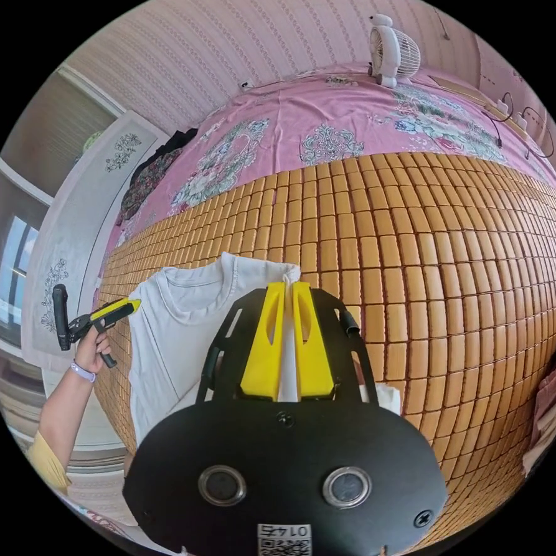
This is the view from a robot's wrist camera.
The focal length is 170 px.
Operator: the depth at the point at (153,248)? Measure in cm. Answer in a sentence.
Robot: By my estimate, the point at (153,248) is 41.3 cm from the camera.
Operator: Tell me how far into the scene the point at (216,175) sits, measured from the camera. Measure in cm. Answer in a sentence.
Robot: By my estimate, the point at (216,175) is 38.4 cm from the camera.
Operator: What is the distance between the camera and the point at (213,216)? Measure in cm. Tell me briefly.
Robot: The point at (213,216) is at a depth of 32.5 cm.
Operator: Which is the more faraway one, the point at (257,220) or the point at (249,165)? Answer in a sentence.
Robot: Given the point at (257,220) and the point at (249,165), the farther one from the lens is the point at (249,165).
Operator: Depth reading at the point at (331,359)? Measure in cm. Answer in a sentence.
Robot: The point at (331,359) has a depth from the camera of 6.5 cm.
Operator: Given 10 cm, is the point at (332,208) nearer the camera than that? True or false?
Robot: False.
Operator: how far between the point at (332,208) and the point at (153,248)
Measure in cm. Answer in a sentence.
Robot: Measured in 3D, the distance from the point at (332,208) to the point at (153,248) is 46.1 cm.
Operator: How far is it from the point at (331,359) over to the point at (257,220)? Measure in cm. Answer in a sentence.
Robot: Taking depth into account, the point at (331,359) and the point at (257,220) are 23.9 cm apart.
